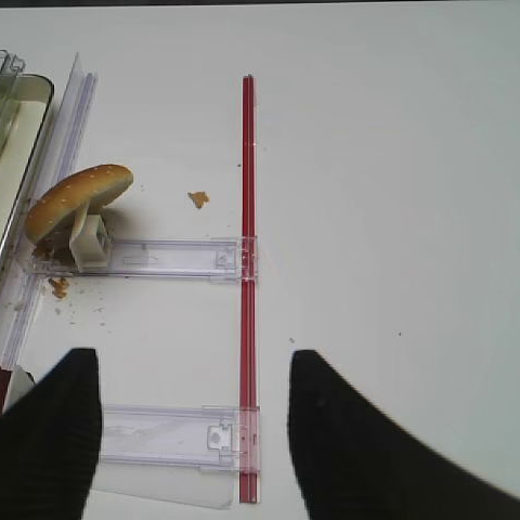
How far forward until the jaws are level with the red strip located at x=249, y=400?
18.2 cm
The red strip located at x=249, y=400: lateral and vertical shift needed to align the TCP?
right 3.6 cm, down 14.6 cm
